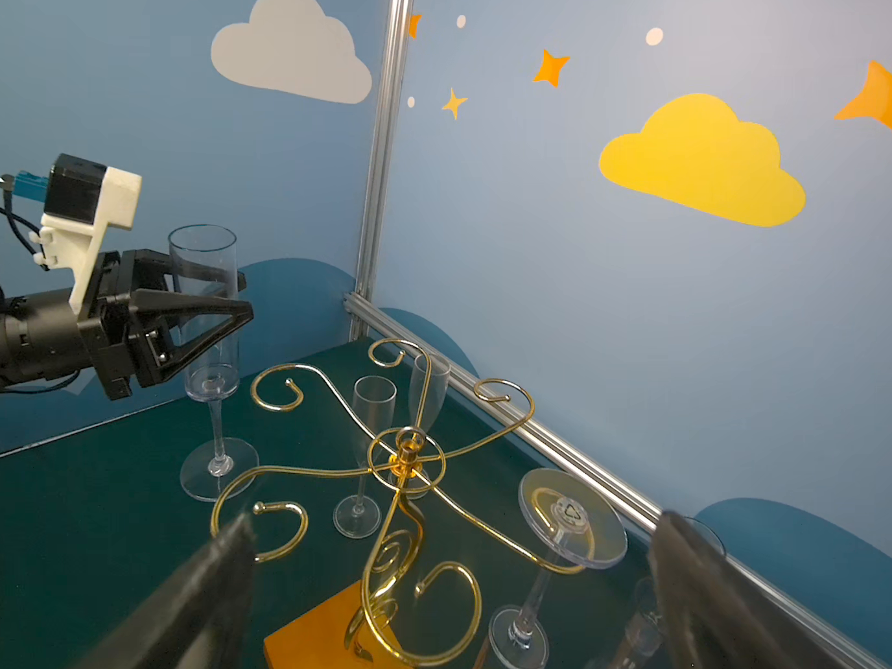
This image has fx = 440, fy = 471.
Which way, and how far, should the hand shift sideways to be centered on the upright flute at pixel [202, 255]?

About 18.3 cm left, I think.

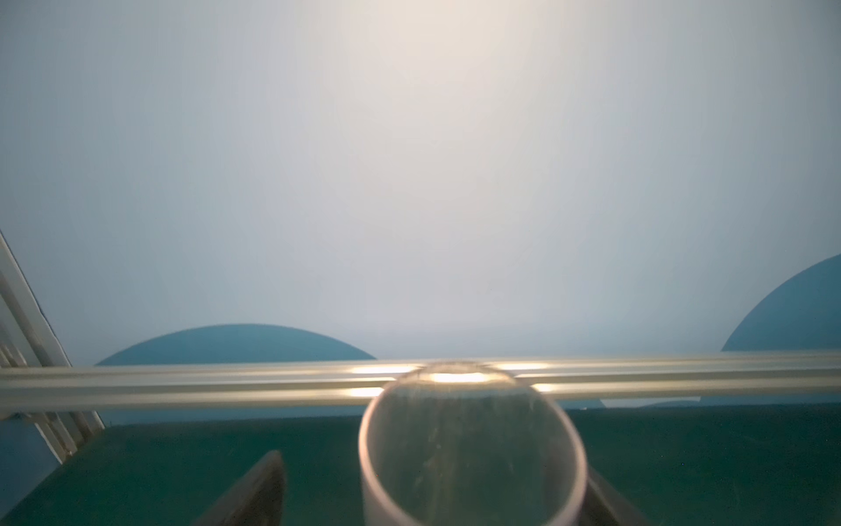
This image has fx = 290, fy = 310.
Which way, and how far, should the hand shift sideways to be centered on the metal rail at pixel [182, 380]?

About 22.9 cm left, I think.

